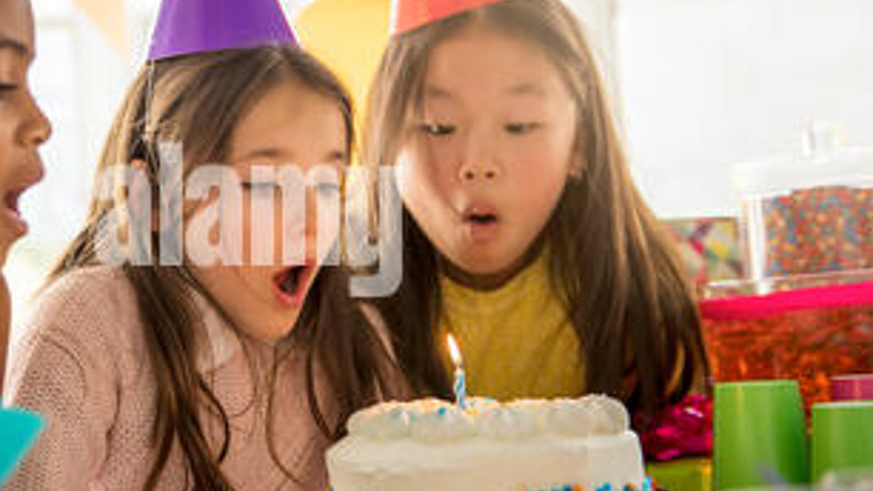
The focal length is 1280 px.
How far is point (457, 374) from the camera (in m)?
0.92
